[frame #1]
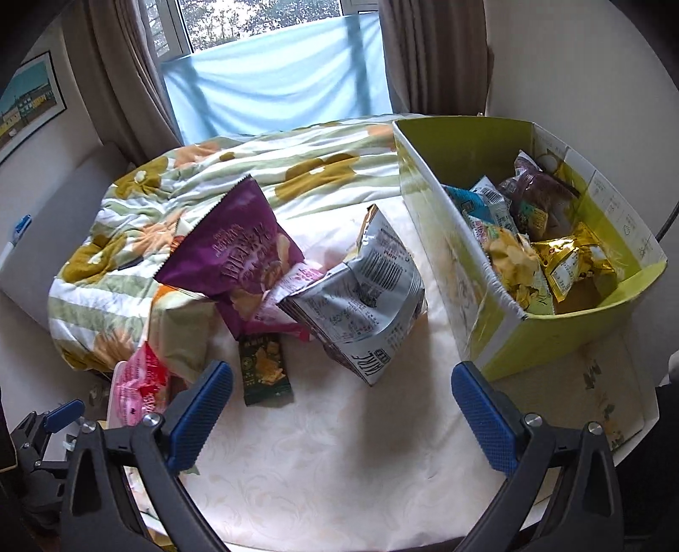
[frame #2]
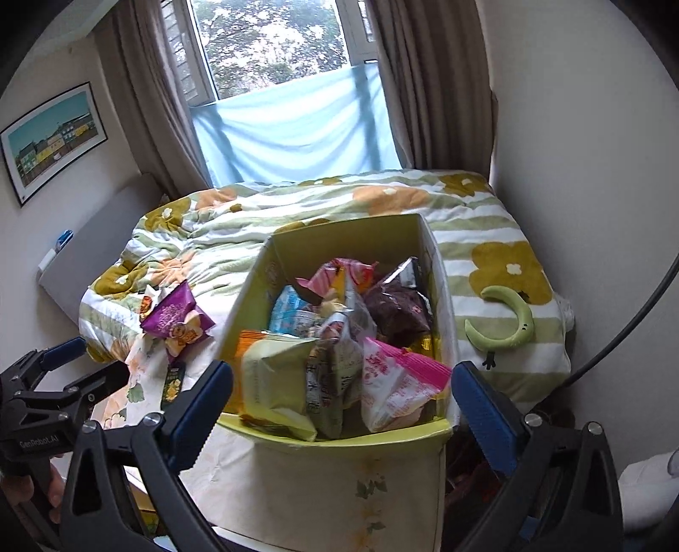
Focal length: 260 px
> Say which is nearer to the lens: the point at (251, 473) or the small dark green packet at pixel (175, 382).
the point at (251, 473)
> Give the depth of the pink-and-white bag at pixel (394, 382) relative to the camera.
approx. 21.7 centimetres
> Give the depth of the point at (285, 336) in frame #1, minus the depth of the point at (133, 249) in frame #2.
-71.3 centimetres
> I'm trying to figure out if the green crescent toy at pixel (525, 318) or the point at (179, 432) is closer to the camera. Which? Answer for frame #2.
the point at (179, 432)
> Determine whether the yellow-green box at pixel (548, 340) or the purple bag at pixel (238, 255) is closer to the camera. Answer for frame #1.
the yellow-green box
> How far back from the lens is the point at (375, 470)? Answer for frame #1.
approx. 17.6 centimetres
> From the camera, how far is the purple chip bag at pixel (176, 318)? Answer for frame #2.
approx. 39.9 centimetres
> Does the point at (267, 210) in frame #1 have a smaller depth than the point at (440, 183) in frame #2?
yep
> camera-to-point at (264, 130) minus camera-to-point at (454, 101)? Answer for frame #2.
approx. 35.8 centimetres
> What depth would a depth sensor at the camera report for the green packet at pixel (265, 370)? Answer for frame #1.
approx. 23.6 centimetres
